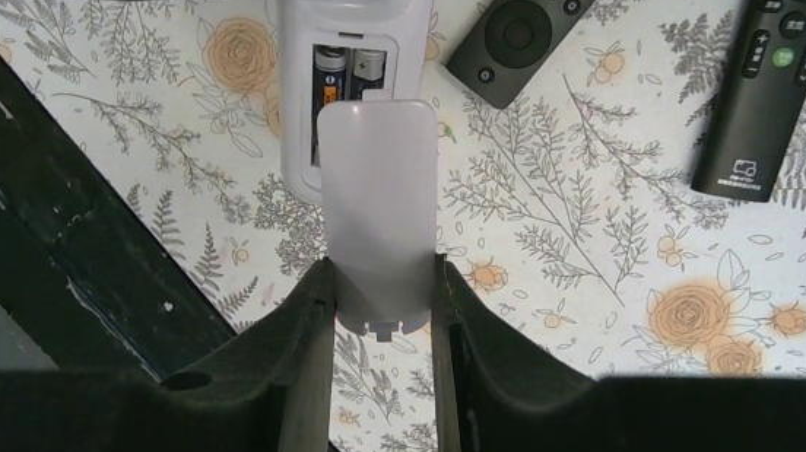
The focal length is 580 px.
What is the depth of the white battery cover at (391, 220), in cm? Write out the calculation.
True span ≈ 2.7 cm
Edges: (324, 220), (435, 220)
Apparent span = 435 - 324 = 111 px
Distance = focal length * true span / apparent span = 580 * 2.7 / 111 = 14.1 cm
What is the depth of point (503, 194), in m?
0.316
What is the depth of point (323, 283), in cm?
12.3
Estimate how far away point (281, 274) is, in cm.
34.5
